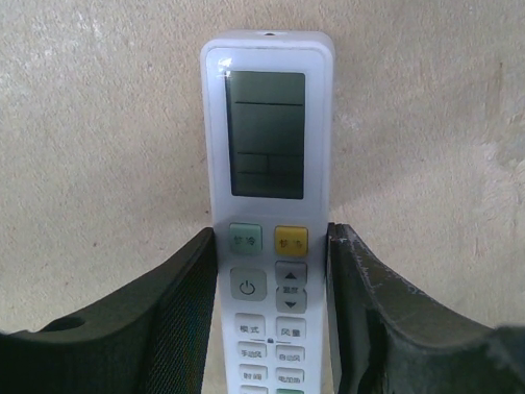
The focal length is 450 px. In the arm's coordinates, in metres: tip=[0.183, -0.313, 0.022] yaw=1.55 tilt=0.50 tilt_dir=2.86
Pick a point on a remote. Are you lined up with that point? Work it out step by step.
Remote: at (267, 68)
Spot straight below the gripper: (278, 231)
Error right in the picture ≈ -0.004 m
Error up in the picture ≈ 0.056 m
Picture right, in the arm's axes = (cos(yaw), sin(yaw)) = (cos(1.55), sin(1.55)) = (0.021, 1.000)
Picture up, in the arm's axes = (-sin(yaw), cos(yaw)) = (-1.000, 0.021)
Move = error right · picture right + error up · picture up = -0.004 · (0.021, 1.000) + 0.056 · (-1.000, 0.021) = (-0.056, -0.003) m
Goal = tip + move = (0.183, -0.313) + (-0.056, -0.003) = (0.127, -0.316) m
Length of the move = √((-0.056)² + (-0.003)²) = 0.056 m
Lined up (within 0.02 m)? 0.056 ≥ 0.02, so no
